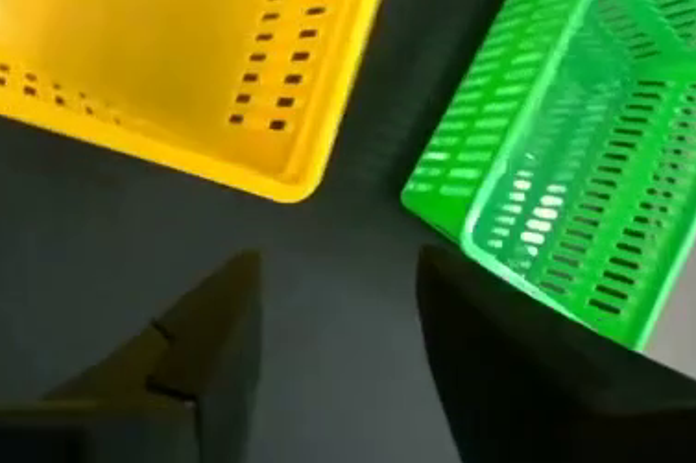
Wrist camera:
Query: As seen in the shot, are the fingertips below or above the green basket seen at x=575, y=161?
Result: Below
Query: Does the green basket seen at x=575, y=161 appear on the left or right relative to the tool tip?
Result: Right
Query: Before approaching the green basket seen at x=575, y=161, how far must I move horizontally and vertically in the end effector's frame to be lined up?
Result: 4.8 inches to the right, 1.5 inches down
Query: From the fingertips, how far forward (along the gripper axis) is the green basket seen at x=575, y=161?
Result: About 7.1 inches
